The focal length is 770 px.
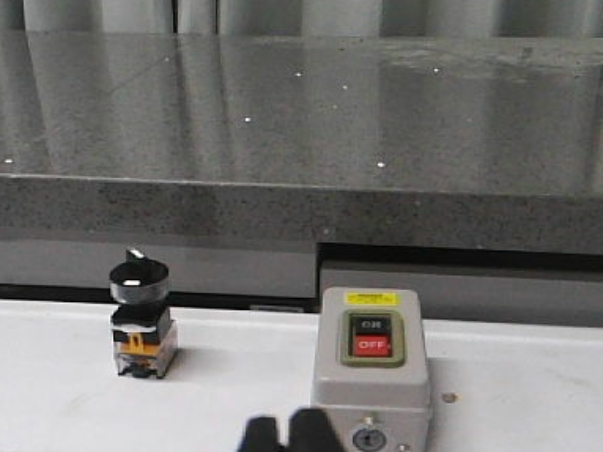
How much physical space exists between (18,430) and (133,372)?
0.074 m

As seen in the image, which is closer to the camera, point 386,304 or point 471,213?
point 386,304

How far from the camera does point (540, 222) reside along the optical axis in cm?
49.1

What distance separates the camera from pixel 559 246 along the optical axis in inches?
19.53

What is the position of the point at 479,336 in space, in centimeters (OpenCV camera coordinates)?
(11.8, 7.3, 51.5)

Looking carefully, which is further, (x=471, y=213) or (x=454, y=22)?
(x=454, y=22)

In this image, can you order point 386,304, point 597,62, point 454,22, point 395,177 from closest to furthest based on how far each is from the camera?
point 386,304, point 395,177, point 597,62, point 454,22

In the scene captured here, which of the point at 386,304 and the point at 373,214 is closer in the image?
the point at 386,304

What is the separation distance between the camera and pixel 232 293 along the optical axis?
1.819 feet

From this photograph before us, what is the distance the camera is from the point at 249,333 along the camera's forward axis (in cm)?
51.7

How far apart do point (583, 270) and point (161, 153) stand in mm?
305

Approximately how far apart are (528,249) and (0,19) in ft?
2.980

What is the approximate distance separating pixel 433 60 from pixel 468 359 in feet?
1.686

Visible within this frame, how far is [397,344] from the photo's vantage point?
40.3 centimetres

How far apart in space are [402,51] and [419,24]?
0.547ft

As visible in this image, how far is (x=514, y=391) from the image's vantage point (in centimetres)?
45.7

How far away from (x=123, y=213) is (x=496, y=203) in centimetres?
24.3

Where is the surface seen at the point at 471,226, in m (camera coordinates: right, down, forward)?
(0.108, 0.000, 0.497)

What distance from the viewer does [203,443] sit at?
41.0 cm

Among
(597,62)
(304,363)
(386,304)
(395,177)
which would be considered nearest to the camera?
(386,304)

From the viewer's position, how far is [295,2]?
1.130 metres

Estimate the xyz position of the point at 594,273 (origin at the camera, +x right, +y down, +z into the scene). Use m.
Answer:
(0.194, 0.032, 0.521)

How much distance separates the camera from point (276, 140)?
1.981 ft
